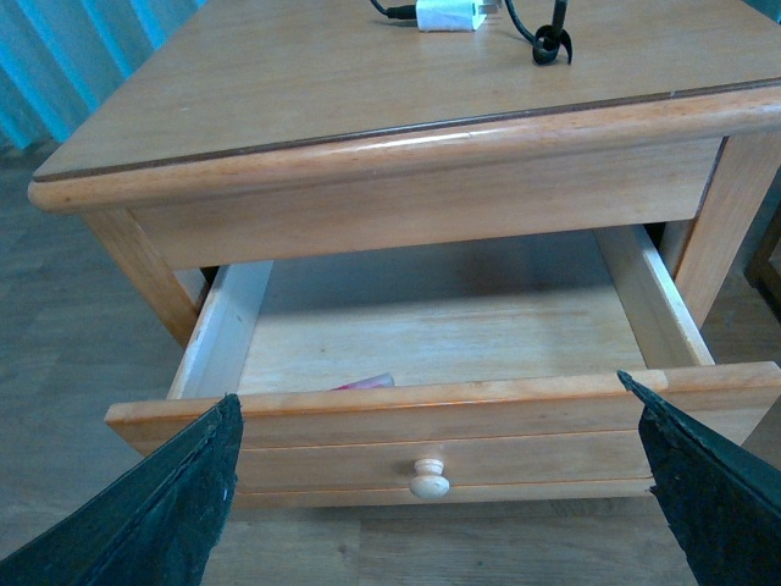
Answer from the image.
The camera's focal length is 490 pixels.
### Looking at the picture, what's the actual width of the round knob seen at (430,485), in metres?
0.020 m

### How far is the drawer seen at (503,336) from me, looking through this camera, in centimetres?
41.9 cm

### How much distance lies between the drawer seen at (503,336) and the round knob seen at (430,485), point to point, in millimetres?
166 mm

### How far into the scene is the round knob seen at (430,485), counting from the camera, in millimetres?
294 mm

